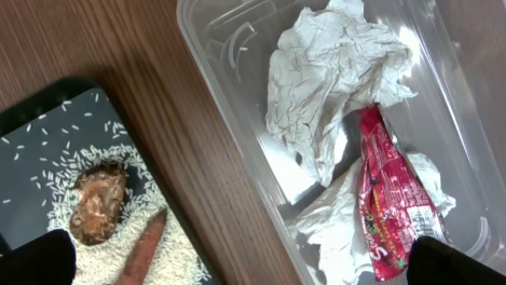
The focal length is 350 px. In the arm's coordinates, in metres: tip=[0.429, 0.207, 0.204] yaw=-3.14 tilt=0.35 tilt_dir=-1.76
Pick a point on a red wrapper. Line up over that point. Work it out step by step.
Red wrapper: at (398, 213)
Spot straight below the gripper: (225, 137)
Gap right in the picture ≈ 0.134 m
Gap up in the picture ≈ -0.053 m
Picture right, in the arm's axes = (cos(yaw), sin(yaw)) = (cos(-3.14), sin(-3.14)) = (-1.000, -0.002)
Picture up, in the arm's axes = (-sin(yaw), cos(yaw)) = (0.002, -1.000)
Move = gap right * picture right + gap up * picture up = 0.134 * (-1.000, -0.002) + (-0.053) * (0.002, -1.000) = (-0.134, 0.053) m
New position = tip + move = (0.429, 0.207) + (-0.134, 0.053) = (0.295, 0.260) m
Length of the move = sqrt((-0.134)^2 + 0.053^2) = 0.144 m
Already lined up (within 0.02 m)? 0.144 >= 0.02, so no
